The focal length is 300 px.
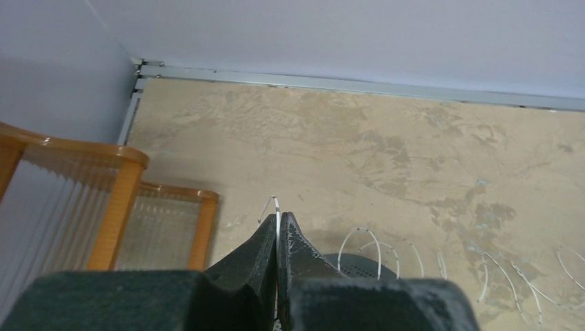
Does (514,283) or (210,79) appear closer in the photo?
(514,283)

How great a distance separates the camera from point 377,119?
0.49m

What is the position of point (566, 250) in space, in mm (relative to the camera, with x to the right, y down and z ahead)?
(383, 117, 417)

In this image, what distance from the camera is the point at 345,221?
428 mm

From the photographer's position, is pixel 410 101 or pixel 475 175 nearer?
pixel 475 175

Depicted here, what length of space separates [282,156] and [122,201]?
240 millimetres

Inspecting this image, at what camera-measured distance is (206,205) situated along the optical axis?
40.8 centimetres

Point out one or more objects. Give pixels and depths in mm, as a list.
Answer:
- wooden rack (124,200): 274 mm

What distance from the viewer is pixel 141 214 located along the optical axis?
1.403 ft

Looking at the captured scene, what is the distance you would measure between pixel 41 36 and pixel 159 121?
0.567 ft

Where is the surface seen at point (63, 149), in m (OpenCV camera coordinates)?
(-0.220, -0.017, 0.276)

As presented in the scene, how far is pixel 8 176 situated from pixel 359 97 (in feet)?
1.51

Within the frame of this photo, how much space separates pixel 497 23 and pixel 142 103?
1.794 feet

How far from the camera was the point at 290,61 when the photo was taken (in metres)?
0.51

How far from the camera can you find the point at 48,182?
37.6 centimetres

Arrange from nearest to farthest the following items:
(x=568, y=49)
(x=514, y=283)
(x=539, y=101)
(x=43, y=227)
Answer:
(x=43, y=227) < (x=514, y=283) < (x=568, y=49) < (x=539, y=101)

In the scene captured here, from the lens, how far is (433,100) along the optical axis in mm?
500

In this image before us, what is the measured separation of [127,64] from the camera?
0.53m
